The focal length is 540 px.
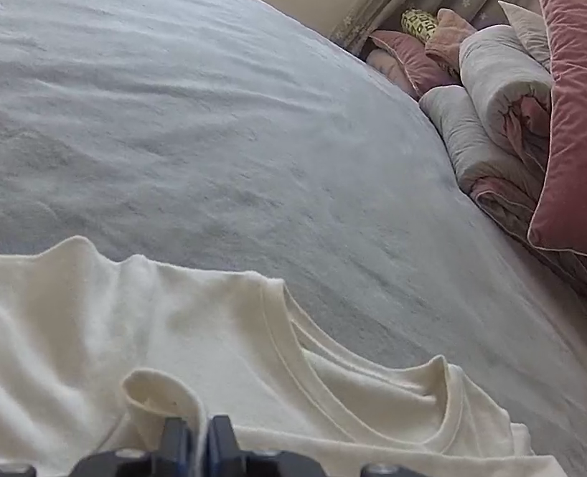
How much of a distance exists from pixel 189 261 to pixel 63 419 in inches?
5.14

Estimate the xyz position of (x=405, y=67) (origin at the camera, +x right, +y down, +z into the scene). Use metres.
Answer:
(0.402, -0.591, 1.774)

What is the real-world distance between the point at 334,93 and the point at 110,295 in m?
0.70

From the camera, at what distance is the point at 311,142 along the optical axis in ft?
1.82

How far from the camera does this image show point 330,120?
0.68 m

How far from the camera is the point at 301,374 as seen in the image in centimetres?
24.6

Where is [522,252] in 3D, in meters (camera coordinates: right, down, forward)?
(0.397, 0.015, 0.868)

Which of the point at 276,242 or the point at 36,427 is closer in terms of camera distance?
the point at 36,427

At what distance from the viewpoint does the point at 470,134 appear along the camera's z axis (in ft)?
3.29

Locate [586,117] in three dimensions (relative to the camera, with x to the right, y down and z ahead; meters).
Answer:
(0.476, -0.202, 0.755)

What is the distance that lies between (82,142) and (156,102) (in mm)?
117

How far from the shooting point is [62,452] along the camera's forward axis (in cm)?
14.3

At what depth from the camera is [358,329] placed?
0.33m

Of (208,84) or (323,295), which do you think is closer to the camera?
(323,295)

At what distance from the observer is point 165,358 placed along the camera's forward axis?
0.670 feet

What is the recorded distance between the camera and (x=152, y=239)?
10.47 inches

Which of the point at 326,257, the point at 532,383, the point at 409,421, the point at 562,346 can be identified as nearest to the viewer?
the point at 409,421

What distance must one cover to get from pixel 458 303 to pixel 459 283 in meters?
0.05

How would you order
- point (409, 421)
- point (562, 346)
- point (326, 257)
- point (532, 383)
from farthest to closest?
point (562, 346)
point (532, 383)
point (326, 257)
point (409, 421)

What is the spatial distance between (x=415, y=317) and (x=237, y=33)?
1.795 ft

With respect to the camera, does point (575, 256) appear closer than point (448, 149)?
Yes

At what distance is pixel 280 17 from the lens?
3.836ft

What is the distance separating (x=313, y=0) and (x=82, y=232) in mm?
2232
